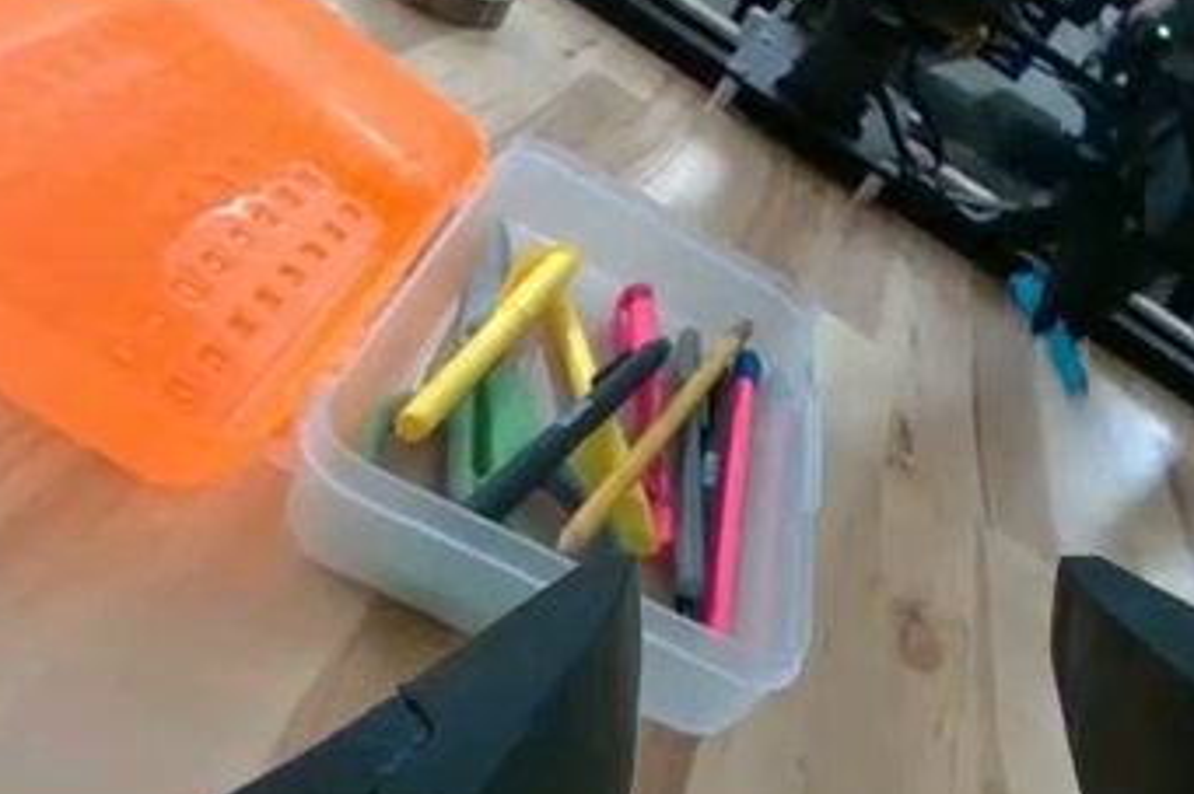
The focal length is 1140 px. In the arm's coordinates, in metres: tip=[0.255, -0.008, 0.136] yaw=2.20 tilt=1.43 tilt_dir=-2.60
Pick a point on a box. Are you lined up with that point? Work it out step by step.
Box: pixel (383, 529)
Spot straight below the gripper: below the picture
Error right in the picture ~ -0.042 m
Error up in the picture ~ 0.119 m
Picture right, in the arm's axes = (cos(yaw), sin(yaw)) = (cos(2.20), sin(2.20)) = (-0.589, 0.808)
Picture up, in the arm's axes = (-sin(yaw), cos(yaw)) = (-0.808, -0.589)
Move = error right * picture right + error up * picture up = -0.042 * (-0.589, 0.808) + 0.119 * (-0.808, -0.589) = (-0.071, -0.104) m
Target = tip + move = (0.255, -0.008) + (-0.071, -0.104) = (0.184, -0.112) m
Distance to move = sqrt((-0.071)**2 + (-0.104)**2) = 0.126 m
Lined up (within 0.02 m)? 0.126 >= 0.02, so no
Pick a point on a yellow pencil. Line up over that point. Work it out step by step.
Yellow pencil: pixel (586, 526)
Spot straight below the gripper: below the picture
Error right in the picture ~ 0.003 m
Error up in the picture ~ 0.161 m
Picture right, in the arm's axes = (cos(yaw), sin(yaw)) = (cos(2.20), sin(2.20)) = (-0.589, 0.808)
Picture up, in the arm's axes = (-sin(yaw), cos(yaw)) = (-0.808, -0.589)
Move = error right * picture right + error up * picture up = 0.003 * (-0.589, 0.808) + 0.161 * (-0.808, -0.589) = (-0.132, -0.092) m
Target = tip + move = (0.255, -0.008) + (-0.132, -0.092) = (0.123, -0.100) m
Distance to move = sqrt((-0.132)**2 + (-0.092)**2) = 0.161 m
Lined up before the move (within 0.02 m)? 0.161 >= 0.02, so no
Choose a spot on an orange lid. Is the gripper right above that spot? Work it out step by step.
Orange lid: pixel (57, 127)
Spot straight below the gripper: below the picture
Error right in the picture ~ -0.175 m
Error up in the picture ~ 0.237 m
Picture right, in the arm's axes = (cos(yaw), sin(yaw)) = (cos(2.20), sin(2.20)) = (-0.589, 0.808)
Picture up, in the arm's axes = (-sin(yaw), cos(yaw)) = (-0.808, -0.589)
Move = error right * picture right + error up * picture up = -0.175 * (-0.589, 0.808) + 0.237 * (-0.808, -0.589) = (-0.088, -0.281) m
Target = tip + move = (0.255, -0.008) + (-0.088, -0.281) = (0.167, -0.289) m
Distance to move = sqrt((-0.088)**2 + (-0.281)**2) = 0.294 m
Lined up (within 0.02 m)? 0.294 >= 0.02, so no
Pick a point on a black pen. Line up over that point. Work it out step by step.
Black pen: pixel (516, 480)
Spot straight below the gripper: below the picture
Error right in the picture ~ -0.018 m
Error up in the picture ~ 0.164 m
Picture right, in the arm's axes = (cos(yaw), sin(yaw)) = (cos(2.20), sin(2.20)) = (-0.589, 0.808)
Picture up, in the arm's axes = (-sin(yaw), cos(yaw)) = (-0.808, -0.589)
Move = error right * picture right + error up * picture up = -0.018 * (-0.589, 0.808) + 0.164 * (-0.808, -0.589) = (-0.122, -0.111) m
Target = tip + move = (0.255, -0.008) + (-0.122, -0.111) = (0.133, -0.119) m
Distance to move = sqrt((-0.122)**2 + (-0.111)**2) = 0.165 m
Lined up before the move (within 0.02 m)? 0.165 >= 0.02, so no
